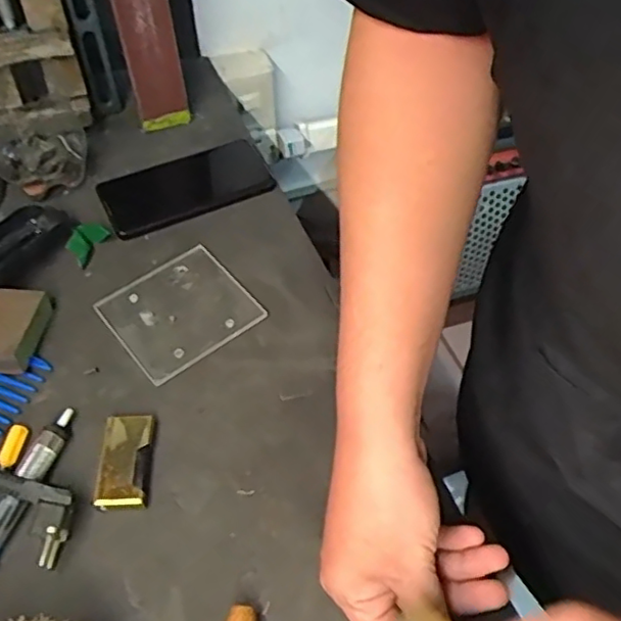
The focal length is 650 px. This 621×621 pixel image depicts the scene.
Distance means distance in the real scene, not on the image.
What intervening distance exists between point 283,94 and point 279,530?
567 millimetres

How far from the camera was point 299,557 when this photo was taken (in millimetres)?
442

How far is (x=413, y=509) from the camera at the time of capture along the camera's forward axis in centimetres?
37.8

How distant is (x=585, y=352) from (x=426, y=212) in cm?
12.3

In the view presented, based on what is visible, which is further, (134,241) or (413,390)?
(134,241)

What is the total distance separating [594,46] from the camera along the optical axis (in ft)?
0.75

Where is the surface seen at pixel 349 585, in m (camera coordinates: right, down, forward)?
(0.023, 0.162, 0.385)

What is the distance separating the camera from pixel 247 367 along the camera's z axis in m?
0.53

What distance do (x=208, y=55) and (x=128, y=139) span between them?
0.17 m

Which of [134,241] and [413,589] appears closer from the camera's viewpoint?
[413,589]

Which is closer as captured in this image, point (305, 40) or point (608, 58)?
point (608, 58)

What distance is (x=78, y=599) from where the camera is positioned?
1.391 feet

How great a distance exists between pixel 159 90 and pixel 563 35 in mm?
516

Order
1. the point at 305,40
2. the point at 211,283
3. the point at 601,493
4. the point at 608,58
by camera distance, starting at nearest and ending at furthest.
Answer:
the point at 608,58
the point at 601,493
the point at 211,283
the point at 305,40

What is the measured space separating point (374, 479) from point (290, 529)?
0.366ft

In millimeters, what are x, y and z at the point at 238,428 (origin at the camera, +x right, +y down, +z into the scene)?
(-55, 91, 501)

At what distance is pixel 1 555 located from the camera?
0.44 m

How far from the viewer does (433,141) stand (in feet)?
1.20

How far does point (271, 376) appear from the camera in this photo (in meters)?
0.53

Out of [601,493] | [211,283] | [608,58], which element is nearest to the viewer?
[608,58]

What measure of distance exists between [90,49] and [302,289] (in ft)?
1.09

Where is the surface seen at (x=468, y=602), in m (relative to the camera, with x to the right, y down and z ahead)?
(0.098, 0.180, 0.404)

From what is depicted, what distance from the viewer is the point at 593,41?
229 mm
